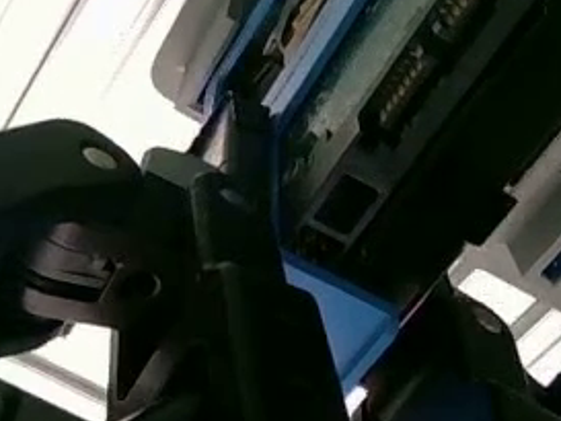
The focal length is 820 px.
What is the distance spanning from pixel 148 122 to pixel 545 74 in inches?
7.88

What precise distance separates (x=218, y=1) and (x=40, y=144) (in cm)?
16.7

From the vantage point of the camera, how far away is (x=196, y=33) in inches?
10.65

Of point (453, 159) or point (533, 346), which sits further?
point (533, 346)

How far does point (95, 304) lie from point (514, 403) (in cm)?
5.6

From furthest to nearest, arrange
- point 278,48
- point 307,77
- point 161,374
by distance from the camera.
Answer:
1. point 278,48
2. point 307,77
3. point 161,374

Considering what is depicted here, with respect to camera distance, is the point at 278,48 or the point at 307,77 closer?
the point at 307,77

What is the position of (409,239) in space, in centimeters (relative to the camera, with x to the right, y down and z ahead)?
(2.1, 0.5, 13.1)

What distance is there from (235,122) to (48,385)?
0.807 feet

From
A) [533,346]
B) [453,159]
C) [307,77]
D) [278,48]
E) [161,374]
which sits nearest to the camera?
[161,374]

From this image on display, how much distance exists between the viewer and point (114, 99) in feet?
0.961

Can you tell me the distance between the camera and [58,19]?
0.913ft

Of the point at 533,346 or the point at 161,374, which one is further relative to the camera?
the point at 533,346

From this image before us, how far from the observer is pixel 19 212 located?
96mm

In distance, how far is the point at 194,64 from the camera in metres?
0.273

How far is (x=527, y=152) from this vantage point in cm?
12.3

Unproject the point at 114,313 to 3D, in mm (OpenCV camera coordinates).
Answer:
(-23, 14, 110)

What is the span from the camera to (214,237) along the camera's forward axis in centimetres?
10.8

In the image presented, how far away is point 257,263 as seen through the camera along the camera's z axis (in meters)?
0.107

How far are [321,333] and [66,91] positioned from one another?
0.720ft

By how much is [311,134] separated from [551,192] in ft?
0.608

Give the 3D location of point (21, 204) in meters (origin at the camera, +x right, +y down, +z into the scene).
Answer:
(-0.031, -0.001, 0.096)

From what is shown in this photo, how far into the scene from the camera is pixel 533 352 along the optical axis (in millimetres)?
354
